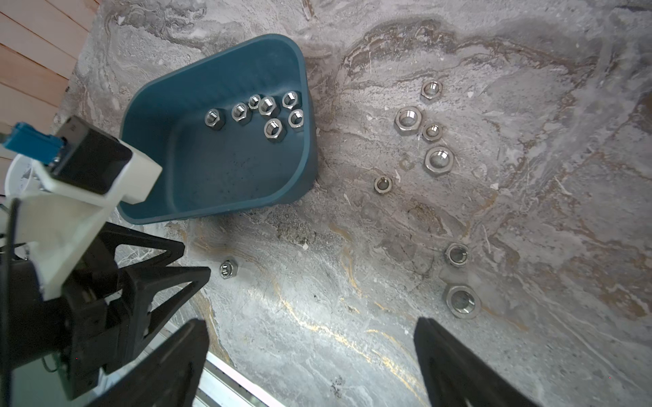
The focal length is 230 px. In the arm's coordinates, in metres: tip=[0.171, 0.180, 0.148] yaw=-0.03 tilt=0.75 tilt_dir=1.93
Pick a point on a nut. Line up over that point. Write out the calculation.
Nut: pixel (408, 116)
Spot straight below the gripper: (362, 287)
Error right in the picture ≈ 0.054 m
Error up in the picture ≈ 0.159 m
Picture right, in the arm's axes = (cos(yaw), sin(yaw)) = (cos(-0.03), sin(-0.03)) = (1.000, -0.030)
Picture up, in the arm's axes = (-sin(yaw), cos(yaw)) = (0.030, 1.000)
Move = error right · picture right + error up · picture up = 0.054 · (1.000, -0.030) + 0.159 · (0.030, 1.000) = (0.059, 0.157) m
New position = tip + move = (0.171, 0.180) + (0.059, 0.157) = (0.230, 0.337) m
Distance to move = √(0.059² + 0.157²) = 0.168 m
Lined up already (within 0.02 m)? 0.168 ≥ 0.02, so no
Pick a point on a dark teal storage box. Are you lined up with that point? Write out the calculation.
Dark teal storage box: pixel (227, 171)
Spot straight below the gripper: (362, 287)
Error right in the picture ≈ -0.168 m
Error up in the picture ≈ 0.127 m
Picture right, in the arm's axes = (cos(yaw), sin(yaw)) = (cos(-0.03), sin(-0.03)) = (1.000, -0.030)
Picture up, in the arm's axes = (-sin(yaw), cos(yaw)) = (0.030, 1.000)
Move = error right · picture right + error up · picture up = -0.168 · (1.000, -0.030) + 0.127 · (0.030, 1.000) = (-0.164, 0.132) m
New position = tip + move = (0.171, 0.180) + (-0.164, 0.132) = (0.007, 0.312) m
Distance to move = √((-0.164)² + 0.132²) = 0.211 m
Lined up (within 0.02 m)? 0.211 ≥ 0.02, so no
